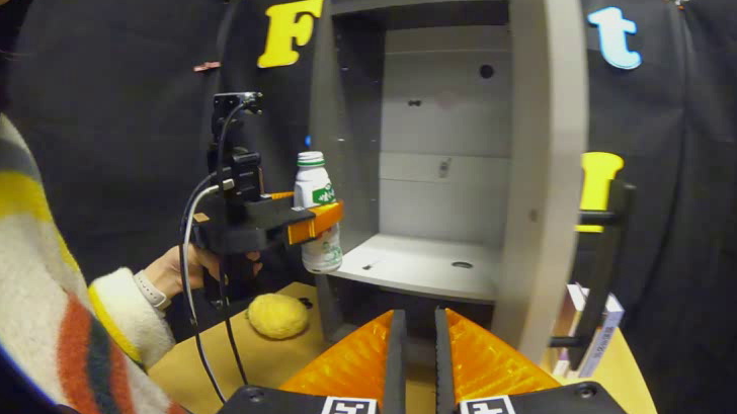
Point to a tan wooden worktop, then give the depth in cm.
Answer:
(257, 365), 83.1 cm

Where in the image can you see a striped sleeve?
(75, 301)

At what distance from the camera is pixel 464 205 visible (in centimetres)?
82.5

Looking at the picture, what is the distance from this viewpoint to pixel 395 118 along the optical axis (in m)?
0.865

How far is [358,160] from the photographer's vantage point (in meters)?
0.777

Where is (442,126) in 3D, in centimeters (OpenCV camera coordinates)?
(19.4, -24.1, 81.5)

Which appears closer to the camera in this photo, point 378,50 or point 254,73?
point 378,50

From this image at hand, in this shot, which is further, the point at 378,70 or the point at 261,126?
the point at 261,126

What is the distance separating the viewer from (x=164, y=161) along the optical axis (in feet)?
3.449

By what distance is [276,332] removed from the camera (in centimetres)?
92.0

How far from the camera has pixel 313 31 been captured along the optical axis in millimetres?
969

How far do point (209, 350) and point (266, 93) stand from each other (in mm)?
1011

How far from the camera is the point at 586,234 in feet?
3.214

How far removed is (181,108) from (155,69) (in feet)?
0.724

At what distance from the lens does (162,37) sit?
89.9 cm

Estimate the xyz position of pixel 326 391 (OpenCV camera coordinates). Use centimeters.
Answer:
(-1.4, 5.9, 7.8)

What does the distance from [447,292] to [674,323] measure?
40.83 inches

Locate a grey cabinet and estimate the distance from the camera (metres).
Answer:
(419, 139), 0.845 metres

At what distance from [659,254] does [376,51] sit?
128.9 centimetres
